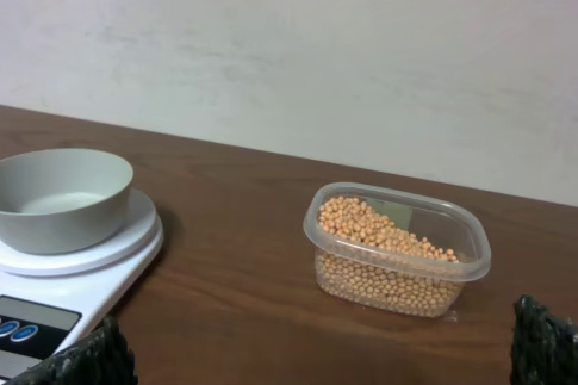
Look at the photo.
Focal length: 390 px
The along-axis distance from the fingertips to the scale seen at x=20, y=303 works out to 154 millimetres.
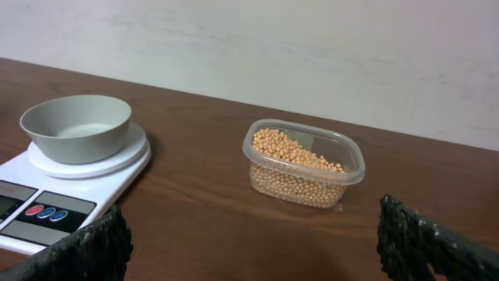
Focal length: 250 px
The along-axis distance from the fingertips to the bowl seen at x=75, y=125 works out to 262 millimetres.
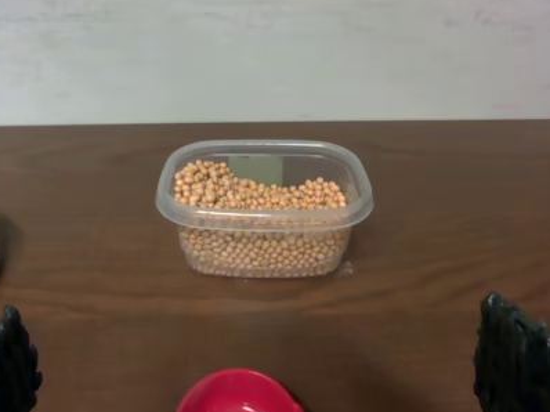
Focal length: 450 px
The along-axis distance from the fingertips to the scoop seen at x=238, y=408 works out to 95 millimetres.
